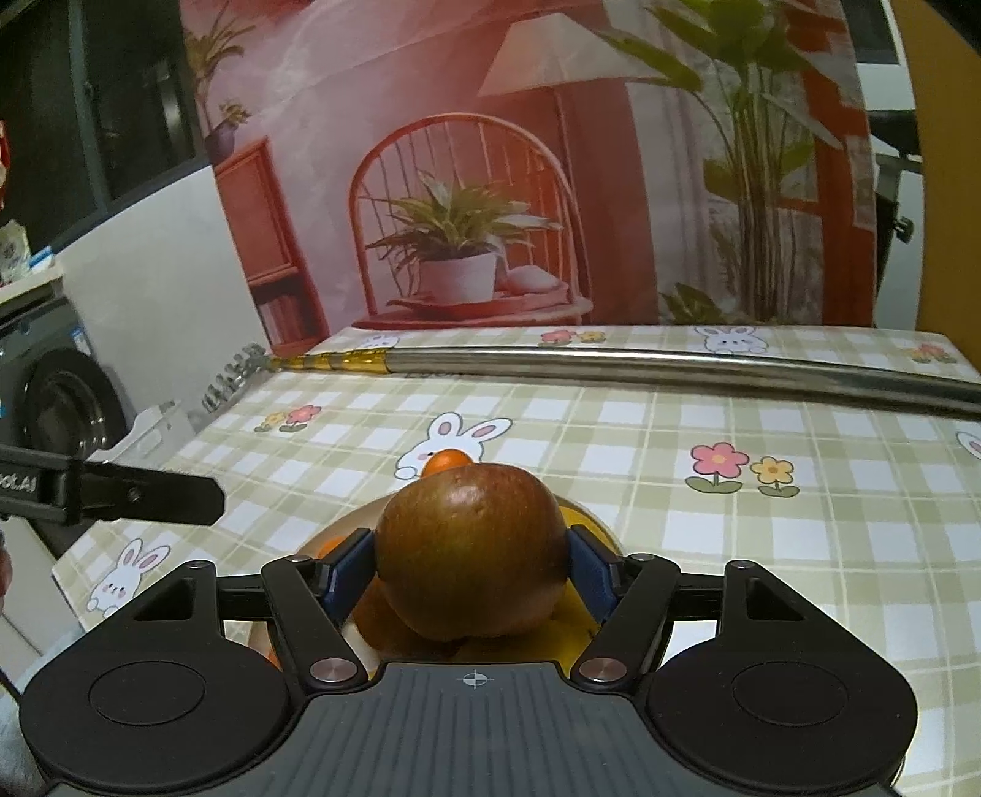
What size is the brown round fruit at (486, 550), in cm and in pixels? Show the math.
True span ≈ 5.3 cm
Edges: (375, 560), (567, 543)
Span in pixels = √((567 - 375)² + (560 - 543)²) = 193 px
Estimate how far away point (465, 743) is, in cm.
4.5
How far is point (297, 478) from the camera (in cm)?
38.4
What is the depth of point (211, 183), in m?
1.07
